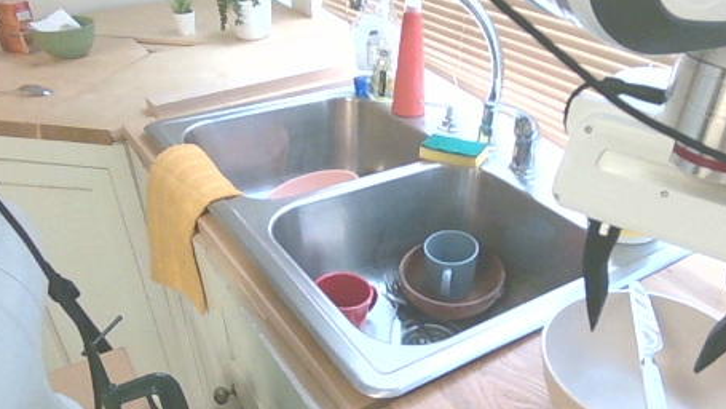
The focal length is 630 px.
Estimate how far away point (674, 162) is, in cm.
40.7
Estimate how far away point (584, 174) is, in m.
0.442
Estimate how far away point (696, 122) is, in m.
0.366
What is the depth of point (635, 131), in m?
0.409
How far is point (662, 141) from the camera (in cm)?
40.2
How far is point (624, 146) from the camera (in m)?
0.420
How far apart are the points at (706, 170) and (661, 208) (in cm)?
3.7
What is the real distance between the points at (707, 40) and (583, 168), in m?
0.142
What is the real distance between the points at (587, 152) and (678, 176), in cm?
6.1
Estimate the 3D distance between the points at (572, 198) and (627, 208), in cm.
4.0
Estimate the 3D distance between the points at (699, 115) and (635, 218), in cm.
9.0
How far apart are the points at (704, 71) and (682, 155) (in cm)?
5.7
